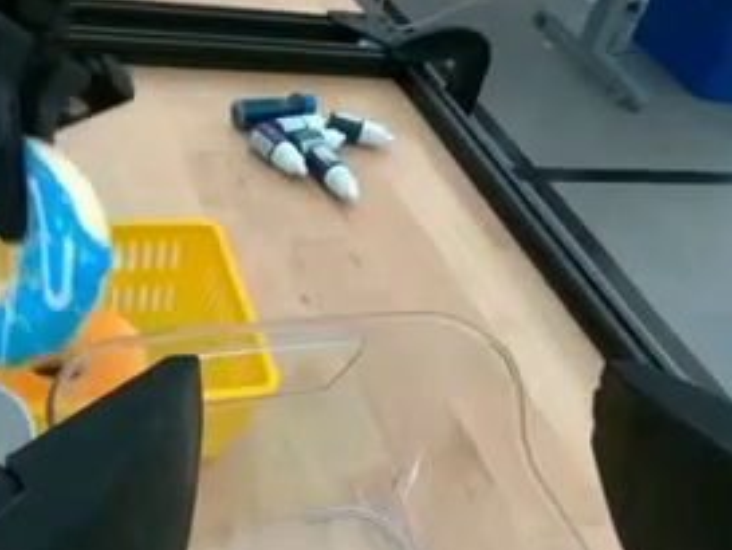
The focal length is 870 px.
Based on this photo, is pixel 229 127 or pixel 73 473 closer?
pixel 73 473

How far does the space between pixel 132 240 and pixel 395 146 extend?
280 millimetres

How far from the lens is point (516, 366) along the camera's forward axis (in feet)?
1.606

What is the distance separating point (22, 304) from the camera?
305 mm

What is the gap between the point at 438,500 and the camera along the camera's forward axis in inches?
15.89

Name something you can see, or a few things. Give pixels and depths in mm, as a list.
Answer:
- blue-iced doughnut (6, 258): 308 mm

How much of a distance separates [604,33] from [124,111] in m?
2.786

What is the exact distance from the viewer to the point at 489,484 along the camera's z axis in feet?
1.376

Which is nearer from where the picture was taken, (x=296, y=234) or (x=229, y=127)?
(x=296, y=234)

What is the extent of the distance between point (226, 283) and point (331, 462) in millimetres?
96

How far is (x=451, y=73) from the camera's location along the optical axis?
0.751 metres

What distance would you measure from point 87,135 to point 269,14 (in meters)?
0.235

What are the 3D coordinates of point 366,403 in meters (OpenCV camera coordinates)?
(-0.001, 0.064, 0.436)

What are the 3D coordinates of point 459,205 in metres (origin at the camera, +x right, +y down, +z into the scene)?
(0.064, -0.049, 0.603)

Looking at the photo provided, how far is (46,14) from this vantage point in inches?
13.26

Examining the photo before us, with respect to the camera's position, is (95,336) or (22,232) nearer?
(22,232)

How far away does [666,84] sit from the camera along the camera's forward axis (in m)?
3.140

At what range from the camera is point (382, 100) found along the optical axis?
69.0 centimetres
